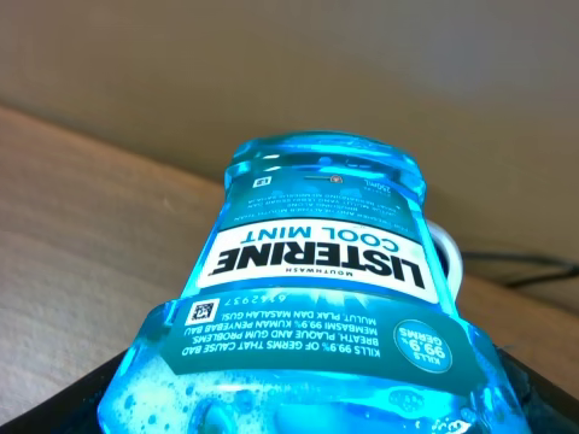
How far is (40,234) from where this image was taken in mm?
284

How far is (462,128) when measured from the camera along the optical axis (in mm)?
212

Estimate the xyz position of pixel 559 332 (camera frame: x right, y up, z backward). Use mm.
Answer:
(191, -82, -262)

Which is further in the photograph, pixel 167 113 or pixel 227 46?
pixel 167 113

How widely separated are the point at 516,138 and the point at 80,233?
289 mm

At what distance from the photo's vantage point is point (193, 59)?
253 millimetres

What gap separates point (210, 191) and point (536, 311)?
263 millimetres

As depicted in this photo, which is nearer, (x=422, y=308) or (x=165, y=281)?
(x=422, y=308)

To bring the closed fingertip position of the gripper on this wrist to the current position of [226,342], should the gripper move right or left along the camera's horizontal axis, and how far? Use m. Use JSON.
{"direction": "left", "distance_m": 0.017}

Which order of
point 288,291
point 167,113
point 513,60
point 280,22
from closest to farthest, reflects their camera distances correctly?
point 288,291, point 513,60, point 280,22, point 167,113

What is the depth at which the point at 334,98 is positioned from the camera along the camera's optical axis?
0.23 m

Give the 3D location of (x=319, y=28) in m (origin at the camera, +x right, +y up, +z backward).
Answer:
(0.016, 0.100, -0.205)

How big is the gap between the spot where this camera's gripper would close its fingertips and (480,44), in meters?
0.17

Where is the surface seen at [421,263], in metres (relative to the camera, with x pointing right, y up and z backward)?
(0.030, -0.010, -0.086)

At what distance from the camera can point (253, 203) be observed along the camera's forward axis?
10.0cm

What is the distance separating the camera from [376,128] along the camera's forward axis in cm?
23.5

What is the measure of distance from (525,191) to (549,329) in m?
0.11

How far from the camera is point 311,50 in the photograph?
8.47 inches

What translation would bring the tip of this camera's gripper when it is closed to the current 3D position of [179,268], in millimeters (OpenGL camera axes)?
(-82, -1, -180)

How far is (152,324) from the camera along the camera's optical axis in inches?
2.93

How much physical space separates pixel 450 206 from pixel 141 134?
24.7cm

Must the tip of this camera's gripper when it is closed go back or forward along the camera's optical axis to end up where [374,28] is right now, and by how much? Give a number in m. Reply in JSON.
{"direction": "forward", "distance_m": 0.099}

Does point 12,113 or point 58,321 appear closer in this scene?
point 58,321

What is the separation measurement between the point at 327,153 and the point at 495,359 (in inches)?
2.61

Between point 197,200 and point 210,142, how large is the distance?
0.05 metres

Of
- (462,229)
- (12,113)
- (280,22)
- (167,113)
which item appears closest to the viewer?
(280,22)

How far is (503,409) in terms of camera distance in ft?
0.20
